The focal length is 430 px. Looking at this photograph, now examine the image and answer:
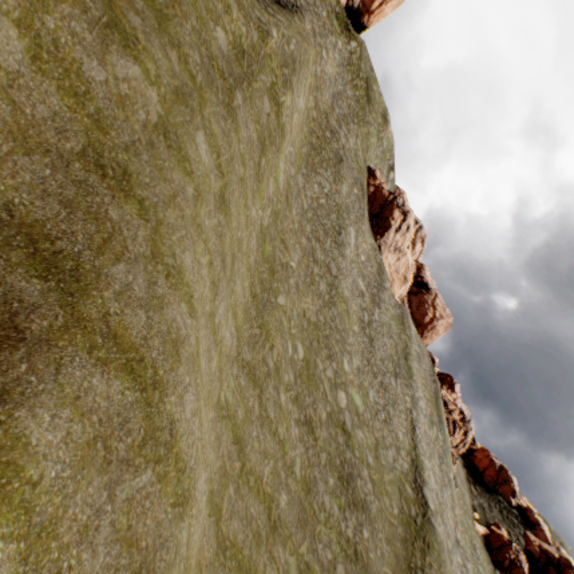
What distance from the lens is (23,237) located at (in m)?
8.28

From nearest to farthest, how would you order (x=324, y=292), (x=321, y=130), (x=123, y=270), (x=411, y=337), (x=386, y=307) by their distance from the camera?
(x=123, y=270)
(x=324, y=292)
(x=321, y=130)
(x=386, y=307)
(x=411, y=337)

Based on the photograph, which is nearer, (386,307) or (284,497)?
(284,497)

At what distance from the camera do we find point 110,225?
1011 centimetres

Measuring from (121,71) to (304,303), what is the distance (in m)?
19.4

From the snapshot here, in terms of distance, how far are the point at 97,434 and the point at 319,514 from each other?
56.6 ft

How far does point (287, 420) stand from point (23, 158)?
1744 cm

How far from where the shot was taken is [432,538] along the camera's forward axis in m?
32.2

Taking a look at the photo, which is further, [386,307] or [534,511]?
[534,511]

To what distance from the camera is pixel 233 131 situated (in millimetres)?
18938

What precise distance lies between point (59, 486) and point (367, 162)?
5956cm

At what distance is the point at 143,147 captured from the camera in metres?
12.2

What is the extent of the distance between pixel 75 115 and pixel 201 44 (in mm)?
9666

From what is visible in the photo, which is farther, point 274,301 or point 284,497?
point 274,301

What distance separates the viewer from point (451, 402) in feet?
206

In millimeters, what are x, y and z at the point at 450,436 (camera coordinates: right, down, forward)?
(19951, 18541, 55063)

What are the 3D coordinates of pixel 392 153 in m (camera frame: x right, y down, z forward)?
(18.08, -23.33, 76.43)

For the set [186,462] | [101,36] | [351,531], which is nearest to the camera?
[186,462]

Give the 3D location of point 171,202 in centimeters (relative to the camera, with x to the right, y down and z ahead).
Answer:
(-349, -254, 1261)

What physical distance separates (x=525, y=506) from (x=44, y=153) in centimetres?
7800

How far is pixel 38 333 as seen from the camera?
7743mm

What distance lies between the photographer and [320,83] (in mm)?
45407

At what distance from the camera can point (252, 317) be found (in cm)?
2112
